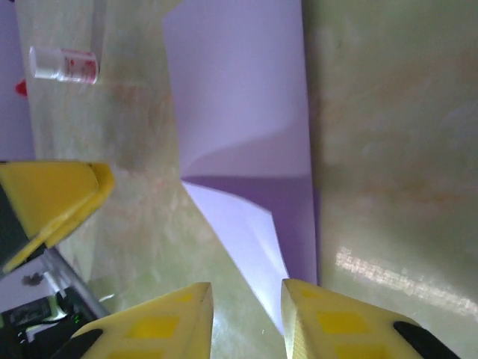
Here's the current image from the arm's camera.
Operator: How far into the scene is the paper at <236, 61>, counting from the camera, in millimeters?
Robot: Maybe 152 millimeters.
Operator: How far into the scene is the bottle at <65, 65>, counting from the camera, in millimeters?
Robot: Maybe 259 millimeters.
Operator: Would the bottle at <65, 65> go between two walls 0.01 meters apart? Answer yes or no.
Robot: no
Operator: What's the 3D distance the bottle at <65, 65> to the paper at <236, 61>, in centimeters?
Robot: approx 19.3 centimeters
